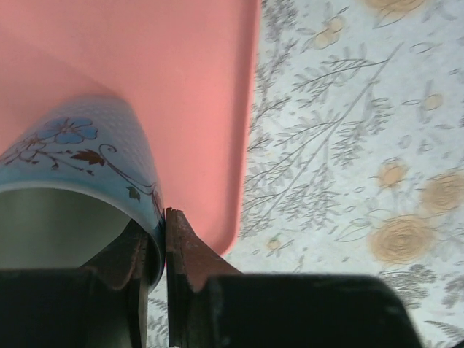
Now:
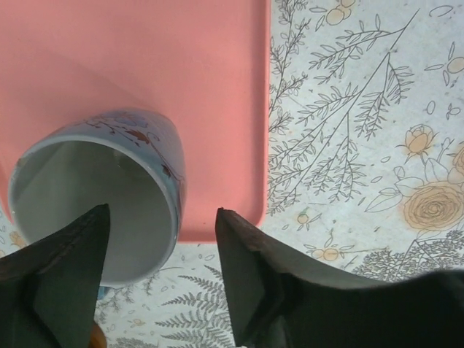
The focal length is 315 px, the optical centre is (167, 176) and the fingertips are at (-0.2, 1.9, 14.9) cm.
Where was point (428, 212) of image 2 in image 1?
[395, 245]
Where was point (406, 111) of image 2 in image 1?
[381, 143]
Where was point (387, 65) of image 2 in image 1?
[367, 95]
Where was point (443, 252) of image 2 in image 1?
[406, 285]
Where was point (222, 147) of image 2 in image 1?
[198, 164]
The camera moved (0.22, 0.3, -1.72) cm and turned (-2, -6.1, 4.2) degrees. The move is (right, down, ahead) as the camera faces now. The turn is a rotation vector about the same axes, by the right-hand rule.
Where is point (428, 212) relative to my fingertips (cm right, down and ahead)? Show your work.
In image 1: (395, 245)
Lens distortion: small
Corrected for the turn = (395, 245) rotated by (2, 6.1, -4.2) degrees = (453, 220)
Disparity in x = 453 - 428 = 25 px
Pixels from centre = 453 - 167 = 286 px
Depth = (focal length * move right - pixels from centre * move ahead) / disparity = (315 * 0.22 - 286 * (-1.72)) / 25 = (69.3 - (-491.92)) / 25 = 561.22 / 25 = 22.4 cm
Right of the camera ~ 18.9 cm
Down from the camera ~ 2.6 cm
From the fingertips = (right, down, depth) - fingertips = (18.9, 2.6, 22.4) - (-0.2, 1.9, 14.9) = (19.1, 0.7, 7.5) cm
Is that point where the fingertips would close? no
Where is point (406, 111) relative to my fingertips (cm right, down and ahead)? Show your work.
In image 1: (381, 143)
Lens distortion: small
Corrected for the turn = (381, 143) rotated by (2, 6.1, -4.2) degrees = (432, 110)
Disparity in x = 432 - 406 = 26 px
Pixels from centre = 432 - 167 = 265 px
Depth = (focal length * move right - pixels from centre * move ahead) / disparity = (315 * 0.22 - 265 * (-1.72)) / 26 = (69.3 - (-455.8)) / 26 = 525.1 / 26 = 20.2 cm
Right of the camera ~ 15.6 cm
Down from the camera ~ -4.3 cm
From the fingertips = (right, down, depth) - fingertips = (15.6, -4.3, 20.2) - (-0.2, 1.9, 14.9) = (15.8, -6.2, 5.3) cm
Is that point where the fingertips would close? no
